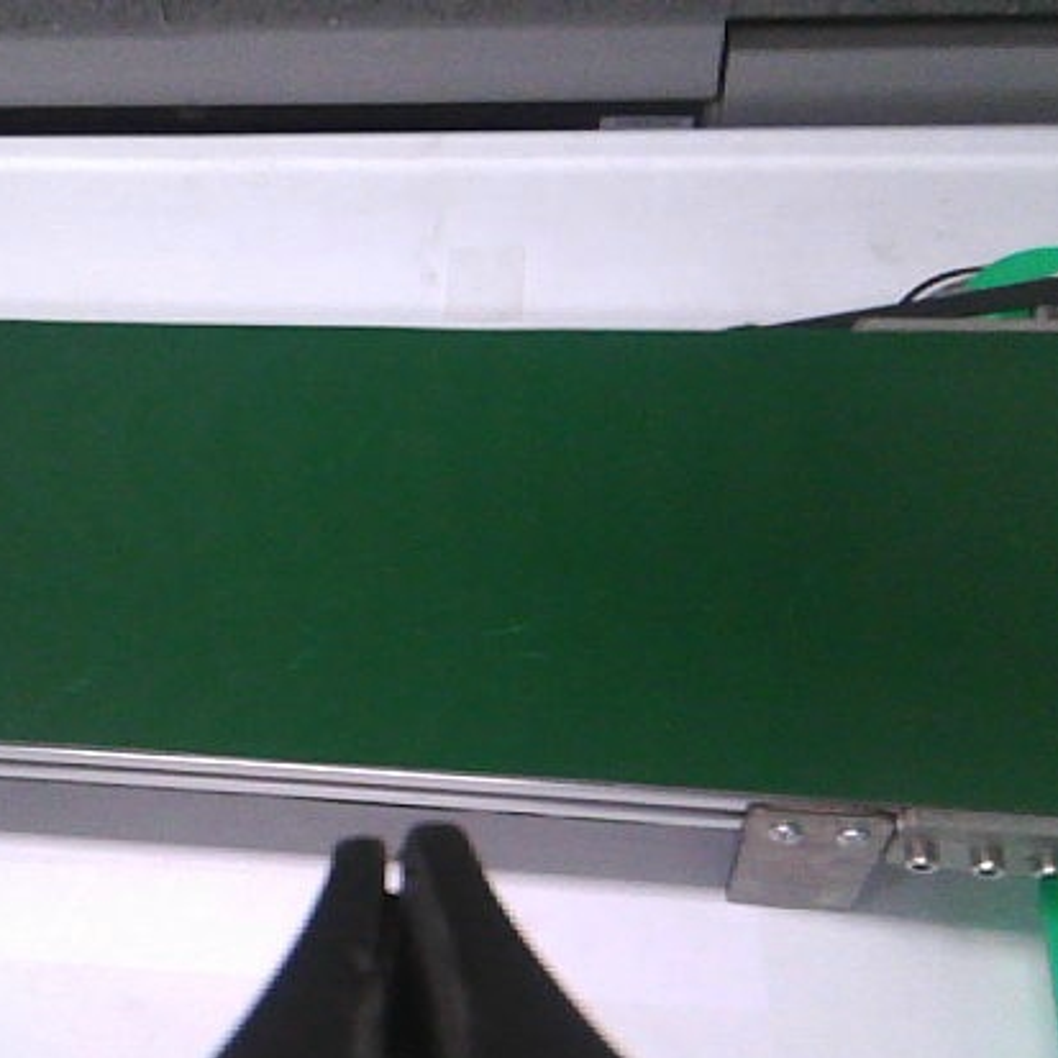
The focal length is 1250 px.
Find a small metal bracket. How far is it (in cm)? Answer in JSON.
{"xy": [805, 856], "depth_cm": 31.2}
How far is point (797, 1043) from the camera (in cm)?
33.4
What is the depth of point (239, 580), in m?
0.347
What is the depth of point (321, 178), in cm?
52.4
